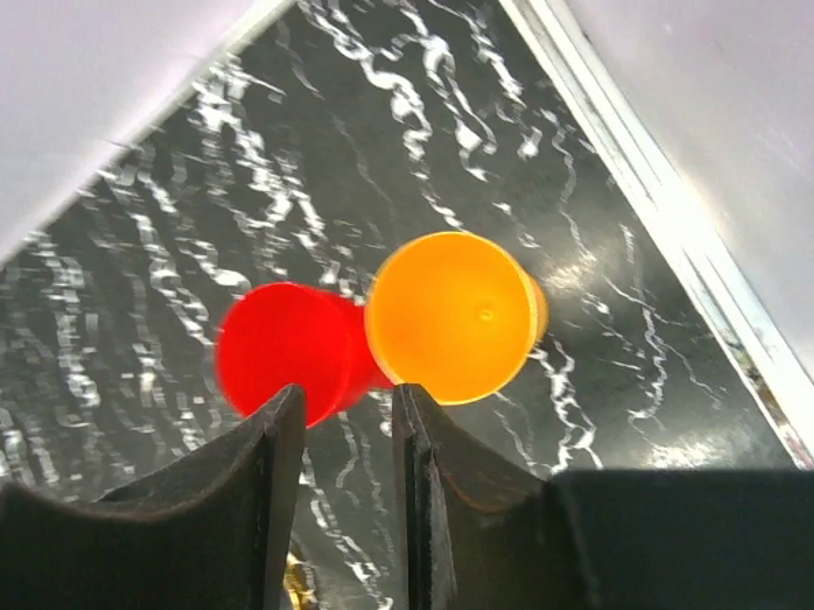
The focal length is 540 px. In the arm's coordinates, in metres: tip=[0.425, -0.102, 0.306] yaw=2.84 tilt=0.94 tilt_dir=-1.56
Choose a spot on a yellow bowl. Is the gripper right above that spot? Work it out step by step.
Yellow bowl: pixel (454, 310)
Spot straight below the gripper: (459, 365)
Offset right in the picture: about -0.007 m
Offset up in the picture: about 0.028 m
Picture right, in the arm's axes = (cos(yaw), sin(yaw)) = (cos(2.84), sin(2.84)) = (-0.955, 0.297)
Picture up, in the arm's axes = (-sin(yaw), cos(yaw)) = (-0.297, -0.955)
Move = offset right * picture right + offset up * picture up = -0.007 * (-0.955, 0.297) + 0.028 * (-0.297, -0.955) = (-0.002, -0.029) m
Goal = tip + move = (0.425, -0.102) + (-0.002, -0.029) = (0.423, -0.131) m
Length of the move = sqrt((-0.002)^2 + (-0.029)^2) = 0.029 m
Lined up (within 0.02 m)? 0.029 >= 0.02, so no
